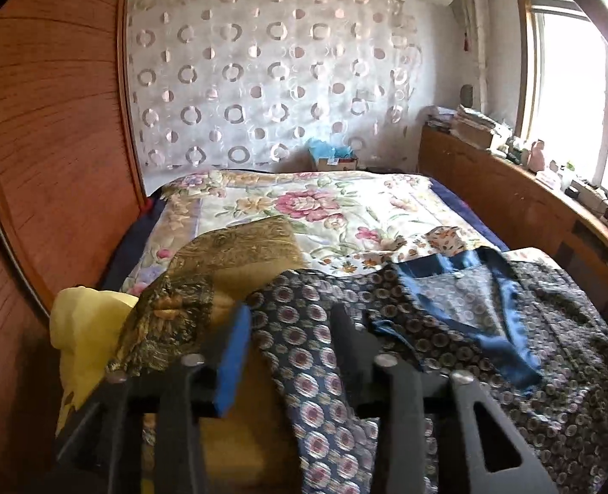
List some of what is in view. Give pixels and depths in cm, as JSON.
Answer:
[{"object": "gold patterned cloth", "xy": [210, 284], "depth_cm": 23.6}, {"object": "floral bedspread", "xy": [317, 208], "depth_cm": 102.5}, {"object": "yellow cloth", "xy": [82, 336], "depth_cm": 24.4}]

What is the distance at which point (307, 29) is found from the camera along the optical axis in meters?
1.380

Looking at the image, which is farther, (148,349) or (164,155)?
(164,155)

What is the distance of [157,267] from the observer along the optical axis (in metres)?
0.610

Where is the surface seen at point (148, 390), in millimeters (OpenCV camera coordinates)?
(-46, 43, 59)

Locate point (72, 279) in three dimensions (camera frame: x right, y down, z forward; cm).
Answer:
(-59.2, 8.5, 47.6)

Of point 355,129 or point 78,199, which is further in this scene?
point 355,129

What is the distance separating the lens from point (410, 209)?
3.523 feet

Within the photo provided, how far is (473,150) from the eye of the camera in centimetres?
146.8

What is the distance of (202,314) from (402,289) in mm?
210

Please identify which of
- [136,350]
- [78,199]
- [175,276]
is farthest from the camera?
[78,199]

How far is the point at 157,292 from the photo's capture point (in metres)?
0.228

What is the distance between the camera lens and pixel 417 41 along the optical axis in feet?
4.877

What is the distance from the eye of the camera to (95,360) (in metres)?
0.234

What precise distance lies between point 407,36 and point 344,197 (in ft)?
5.342

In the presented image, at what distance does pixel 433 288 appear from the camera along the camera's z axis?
1.029ft

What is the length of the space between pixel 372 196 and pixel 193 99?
1410 mm

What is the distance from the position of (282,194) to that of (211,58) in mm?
1229
